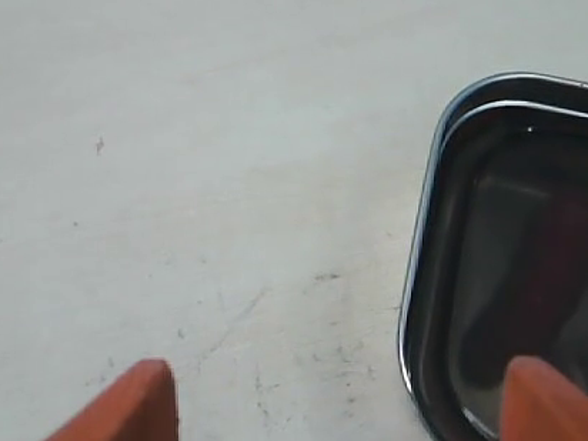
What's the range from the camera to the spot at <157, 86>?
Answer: about 0.34 metres
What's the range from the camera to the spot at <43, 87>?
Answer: about 0.33 metres
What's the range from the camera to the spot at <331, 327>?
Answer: about 0.29 metres
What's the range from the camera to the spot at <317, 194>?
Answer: about 0.31 metres
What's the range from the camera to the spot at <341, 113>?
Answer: about 0.33 metres
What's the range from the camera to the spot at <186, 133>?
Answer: about 0.33 metres
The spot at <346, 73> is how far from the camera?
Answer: about 0.34 metres
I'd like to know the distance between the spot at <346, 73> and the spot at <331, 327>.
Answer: about 0.13 metres
